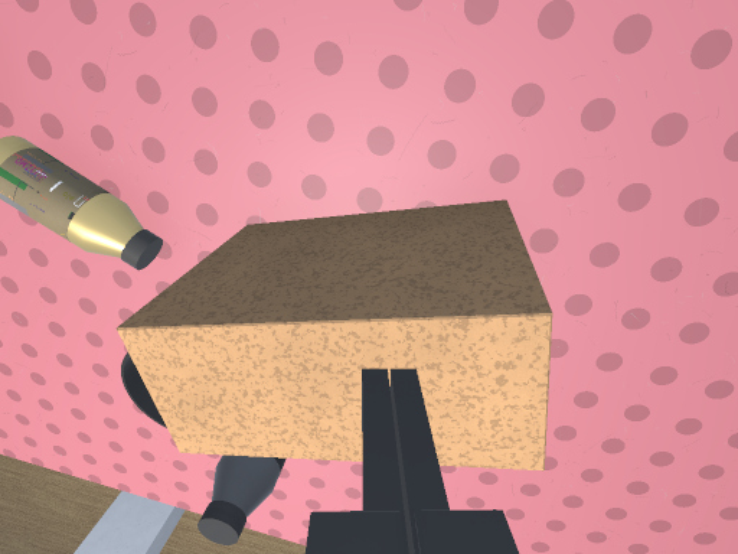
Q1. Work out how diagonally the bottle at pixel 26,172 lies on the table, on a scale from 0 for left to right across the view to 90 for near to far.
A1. 33°

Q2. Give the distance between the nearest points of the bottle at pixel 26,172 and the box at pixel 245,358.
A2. 6.7 centimeters

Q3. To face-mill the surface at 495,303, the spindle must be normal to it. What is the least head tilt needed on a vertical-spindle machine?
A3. 90°

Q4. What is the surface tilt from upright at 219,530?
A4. 89°

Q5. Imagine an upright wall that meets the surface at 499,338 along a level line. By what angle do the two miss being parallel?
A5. 90°

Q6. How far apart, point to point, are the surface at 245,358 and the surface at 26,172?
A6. 23.7 centimeters

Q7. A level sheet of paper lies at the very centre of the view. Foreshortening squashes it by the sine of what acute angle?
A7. 61°

